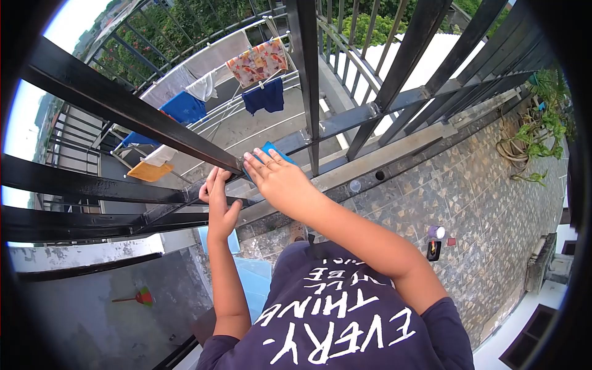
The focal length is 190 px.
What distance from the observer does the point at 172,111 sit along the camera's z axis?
48.35 inches

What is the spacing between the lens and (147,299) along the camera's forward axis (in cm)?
167.4

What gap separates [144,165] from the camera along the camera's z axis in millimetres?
1328

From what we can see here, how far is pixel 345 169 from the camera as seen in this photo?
946 millimetres

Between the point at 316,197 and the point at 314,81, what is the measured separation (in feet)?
8.87

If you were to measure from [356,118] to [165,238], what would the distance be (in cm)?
148.8

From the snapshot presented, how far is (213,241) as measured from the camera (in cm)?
35.4

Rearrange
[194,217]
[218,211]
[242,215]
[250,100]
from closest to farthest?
[218,211], [194,217], [242,215], [250,100]

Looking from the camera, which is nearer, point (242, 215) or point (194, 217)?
point (194, 217)

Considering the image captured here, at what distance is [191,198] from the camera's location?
39.5 centimetres

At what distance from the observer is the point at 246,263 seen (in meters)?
1.50

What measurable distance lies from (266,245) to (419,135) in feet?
4.50

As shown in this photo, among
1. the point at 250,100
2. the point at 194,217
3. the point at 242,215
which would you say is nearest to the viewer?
the point at 194,217

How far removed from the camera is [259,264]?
1461 mm

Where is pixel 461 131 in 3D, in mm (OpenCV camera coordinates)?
(1865, -588, 1413)

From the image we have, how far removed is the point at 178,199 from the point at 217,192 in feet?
0.42

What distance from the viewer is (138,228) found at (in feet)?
1.37

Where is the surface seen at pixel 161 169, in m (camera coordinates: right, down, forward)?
(-1.311, -0.154, 1.551)

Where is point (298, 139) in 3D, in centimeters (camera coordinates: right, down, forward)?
(1.0, -9.0, 37.4)

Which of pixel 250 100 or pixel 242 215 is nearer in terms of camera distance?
pixel 242 215

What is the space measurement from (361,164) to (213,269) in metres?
0.83

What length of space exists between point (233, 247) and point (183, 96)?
1.28 meters
